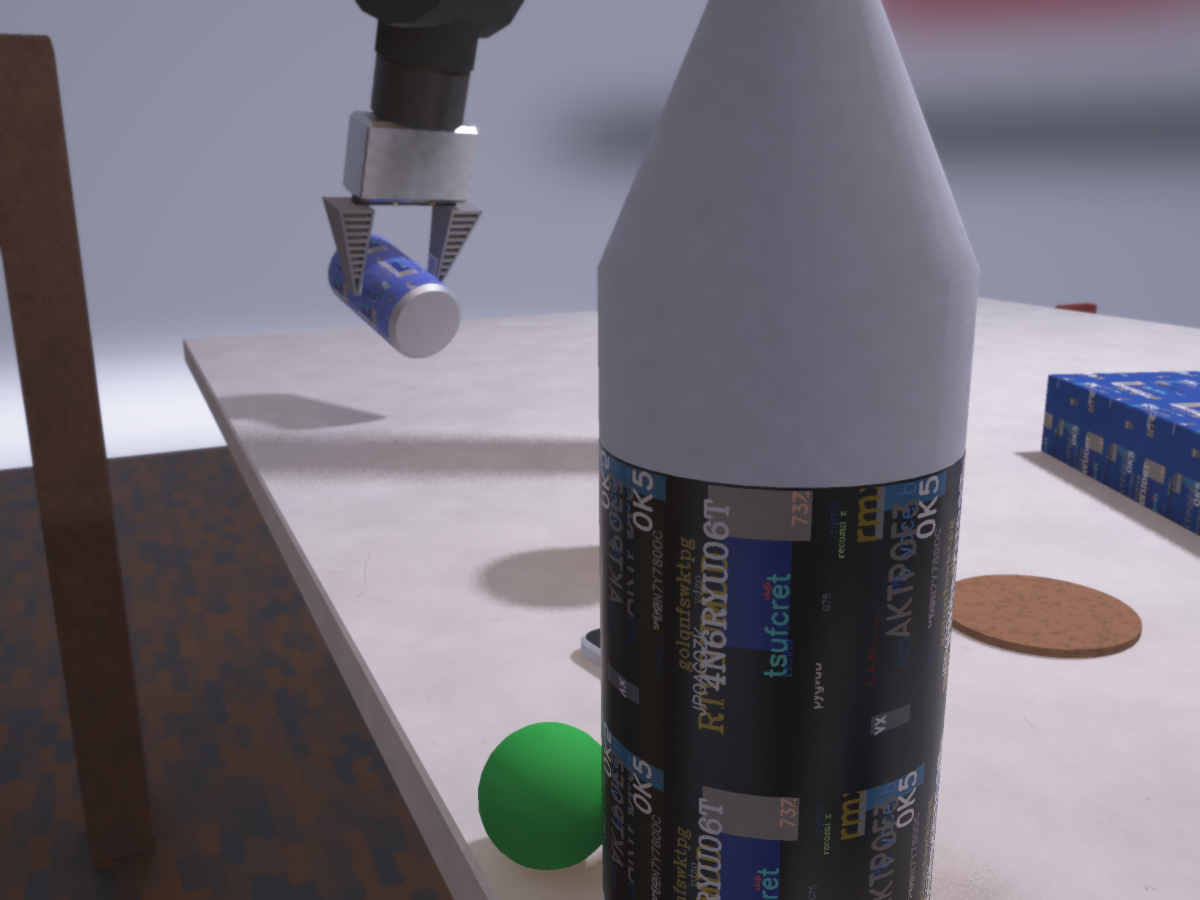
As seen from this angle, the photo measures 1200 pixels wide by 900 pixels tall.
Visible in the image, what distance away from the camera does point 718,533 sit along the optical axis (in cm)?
19.9

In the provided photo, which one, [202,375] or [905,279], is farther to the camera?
[202,375]

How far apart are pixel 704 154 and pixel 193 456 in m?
4.463

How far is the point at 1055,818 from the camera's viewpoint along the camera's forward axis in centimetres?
35.1

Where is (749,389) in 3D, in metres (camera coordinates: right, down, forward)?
(0.026, -0.011, 0.191)

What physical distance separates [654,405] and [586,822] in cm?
15.9

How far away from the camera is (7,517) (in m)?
3.596

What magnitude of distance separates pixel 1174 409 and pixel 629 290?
58.1 centimetres

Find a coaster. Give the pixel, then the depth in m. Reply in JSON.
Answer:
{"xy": [1043, 616], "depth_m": 0.497}

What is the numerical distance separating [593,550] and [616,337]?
398 millimetres

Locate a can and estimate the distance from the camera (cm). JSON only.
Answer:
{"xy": [400, 300], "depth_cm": 85.2}

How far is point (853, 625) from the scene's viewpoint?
201 millimetres

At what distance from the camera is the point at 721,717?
0.208m

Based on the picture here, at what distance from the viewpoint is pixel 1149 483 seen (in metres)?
0.659

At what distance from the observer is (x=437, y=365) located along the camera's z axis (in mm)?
1163

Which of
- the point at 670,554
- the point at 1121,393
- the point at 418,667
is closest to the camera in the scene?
the point at 670,554

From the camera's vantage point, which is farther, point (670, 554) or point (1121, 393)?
point (1121, 393)

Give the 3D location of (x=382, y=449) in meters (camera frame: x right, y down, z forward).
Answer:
(-0.165, 0.000, 0.818)

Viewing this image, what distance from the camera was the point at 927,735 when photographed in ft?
0.722
